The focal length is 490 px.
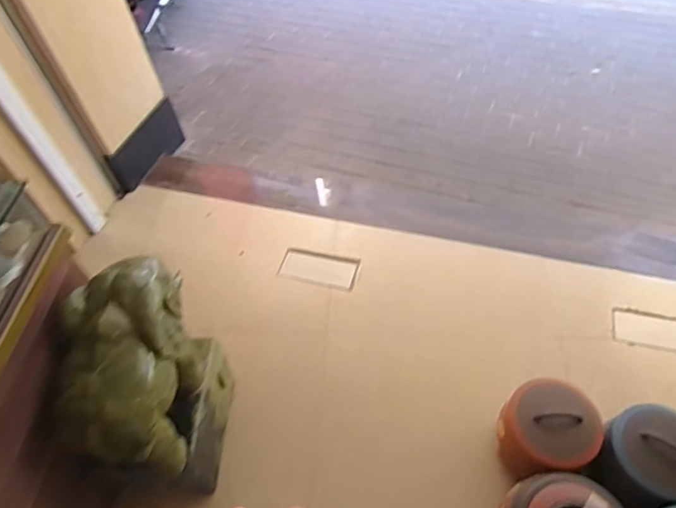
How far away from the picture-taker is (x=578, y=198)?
2.121m

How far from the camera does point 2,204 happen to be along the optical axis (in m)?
0.959

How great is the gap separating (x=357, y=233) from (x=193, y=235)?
2.343 feet

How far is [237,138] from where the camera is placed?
8.556 feet

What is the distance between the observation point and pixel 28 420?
3.627 ft

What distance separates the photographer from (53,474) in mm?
1122

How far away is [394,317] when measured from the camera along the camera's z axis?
1.787 meters

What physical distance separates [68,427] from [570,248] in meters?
1.803

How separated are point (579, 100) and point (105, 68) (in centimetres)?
227.1

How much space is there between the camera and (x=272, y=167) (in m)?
2.423

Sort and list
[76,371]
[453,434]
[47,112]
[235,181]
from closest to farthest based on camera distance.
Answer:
[76,371]
[453,434]
[47,112]
[235,181]

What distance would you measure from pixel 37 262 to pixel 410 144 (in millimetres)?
1781

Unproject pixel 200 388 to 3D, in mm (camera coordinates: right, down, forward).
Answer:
(-377, 369, 1347)

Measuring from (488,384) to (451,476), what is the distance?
324 mm

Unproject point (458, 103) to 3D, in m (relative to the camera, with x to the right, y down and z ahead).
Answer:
(0.645, -0.805, 2.590)

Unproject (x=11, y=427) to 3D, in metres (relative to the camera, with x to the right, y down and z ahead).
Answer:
(-0.694, 0.369, 1.049)

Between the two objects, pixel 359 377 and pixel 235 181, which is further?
pixel 235 181

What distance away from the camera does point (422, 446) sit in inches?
63.74

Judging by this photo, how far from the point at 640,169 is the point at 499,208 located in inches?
26.81

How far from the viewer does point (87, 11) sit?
5.979 ft

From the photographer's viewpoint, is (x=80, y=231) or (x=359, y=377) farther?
(x=80, y=231)

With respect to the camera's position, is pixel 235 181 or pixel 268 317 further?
pixel 235 181

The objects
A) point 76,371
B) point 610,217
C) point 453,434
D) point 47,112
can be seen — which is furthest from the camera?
point 610,217
